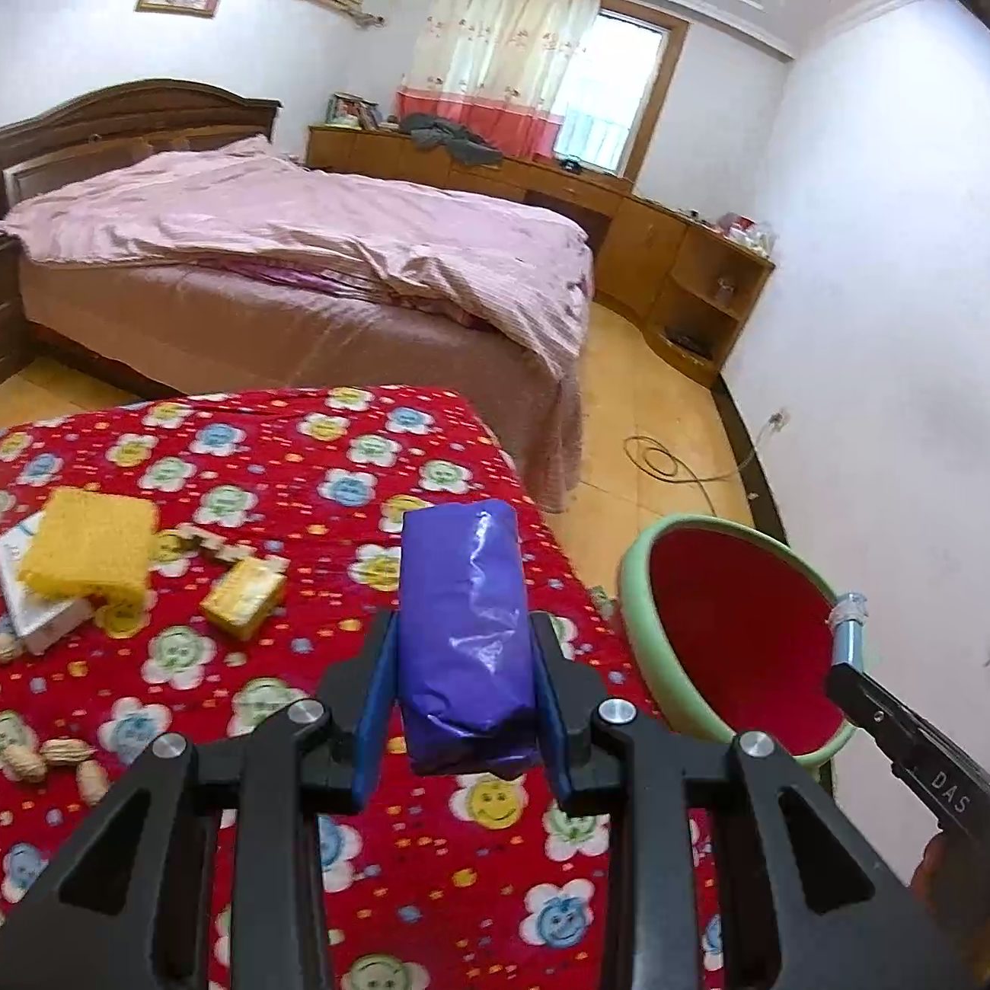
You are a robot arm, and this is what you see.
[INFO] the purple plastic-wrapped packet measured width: 3.1 cm
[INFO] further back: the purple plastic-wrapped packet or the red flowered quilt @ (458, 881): the red flowered quilt
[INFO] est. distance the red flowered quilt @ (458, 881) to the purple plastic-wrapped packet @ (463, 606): 15.2 cm
